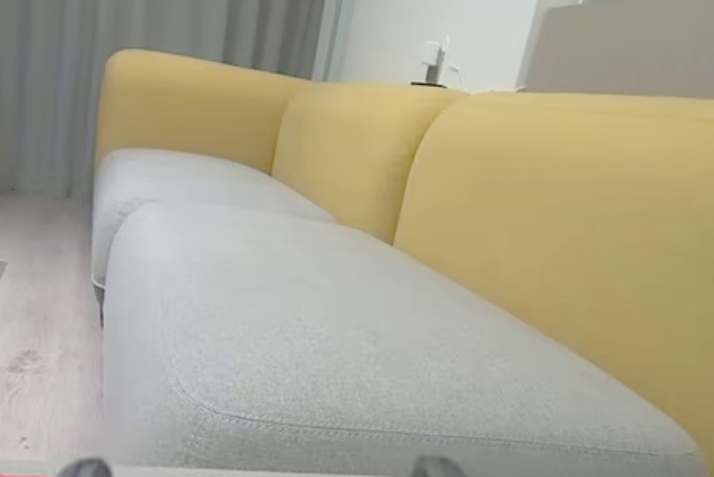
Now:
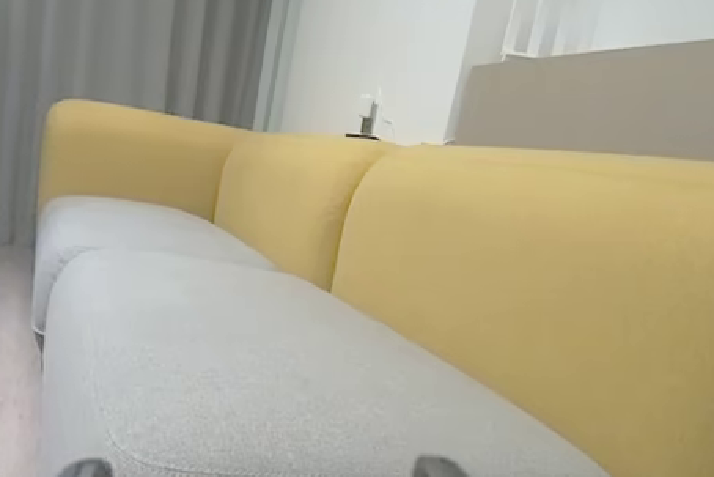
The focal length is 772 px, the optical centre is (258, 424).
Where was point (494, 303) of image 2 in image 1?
[568, 256]
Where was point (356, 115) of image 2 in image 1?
[421, 63]
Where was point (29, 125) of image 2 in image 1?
[87, 76]
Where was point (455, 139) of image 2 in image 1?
[527, 86]
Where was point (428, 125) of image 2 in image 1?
[499, 71]
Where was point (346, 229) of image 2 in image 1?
[411, 180]
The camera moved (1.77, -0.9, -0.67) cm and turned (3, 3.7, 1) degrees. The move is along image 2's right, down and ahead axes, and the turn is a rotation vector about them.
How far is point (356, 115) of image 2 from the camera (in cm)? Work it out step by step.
Same point in image 1: (421, 63)
Lens distortion: small
Without the rotation = (421, 63) rotated by (-3, -3.7, -1) degrees = (361, 113)
Disparity in x = 361 − 356 = 5 px, too small to triangulate
Estimated depth ≈ 244.6 cm
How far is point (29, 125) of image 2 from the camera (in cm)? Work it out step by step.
Same point in image 1: (87, 76)
Lens distortion: small
Without the rotation = (87, 76) rotated by (-3, -3.7, -1) degrees = (33, 122)
Disparity in x = 33 − 29 = 4 px, too small to triangulate
Estimated depth ≈ 332.7 cm
